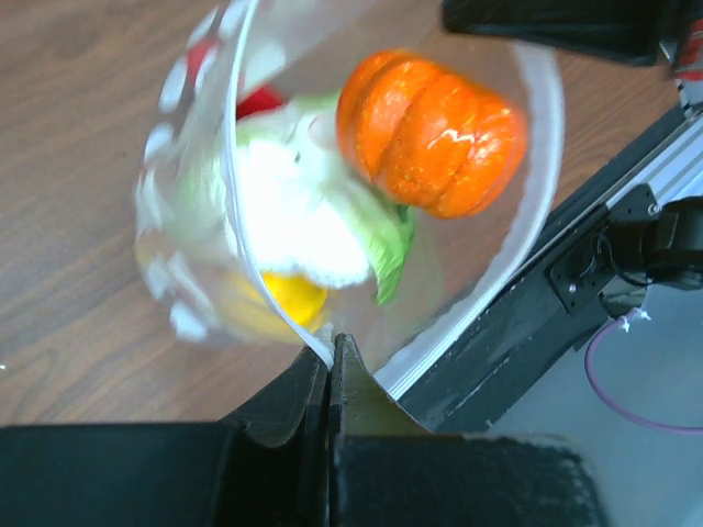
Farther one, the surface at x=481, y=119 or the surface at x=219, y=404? the surface at x=219, y=404
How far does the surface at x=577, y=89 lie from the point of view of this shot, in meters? 0.511m
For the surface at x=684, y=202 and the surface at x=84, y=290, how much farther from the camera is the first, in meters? 0.092m
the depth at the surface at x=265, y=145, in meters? 0.192m
